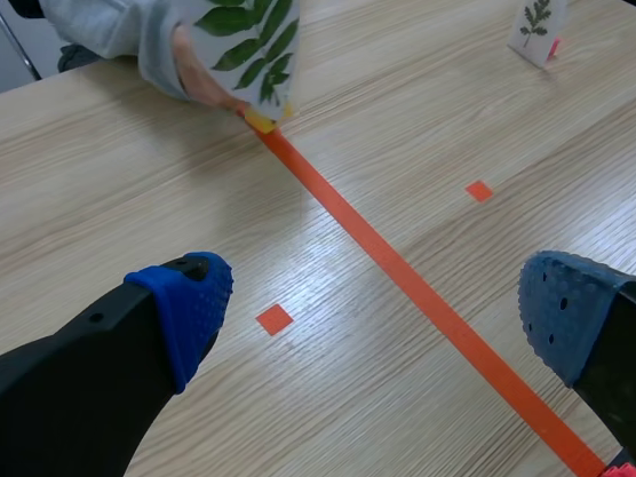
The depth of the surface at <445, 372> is 30.4 cm.
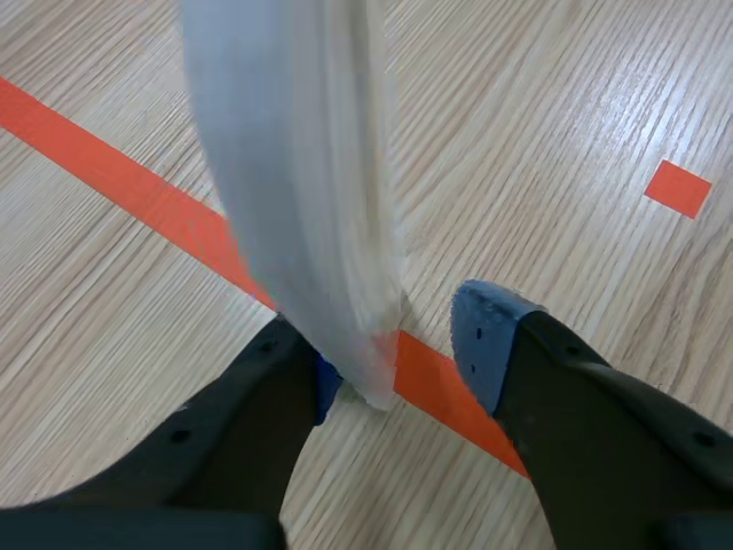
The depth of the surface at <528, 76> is 19.9 cm.
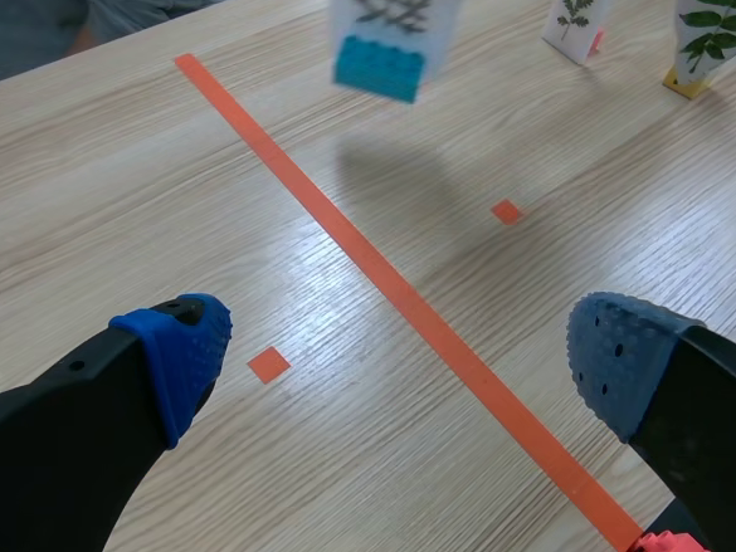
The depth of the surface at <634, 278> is 36.3 cm.
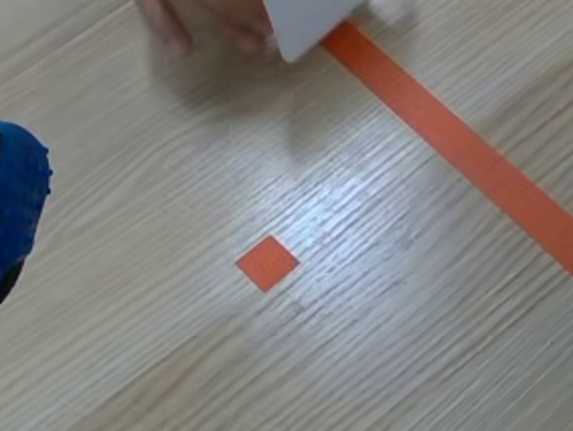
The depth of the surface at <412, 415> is 30.9 cm.
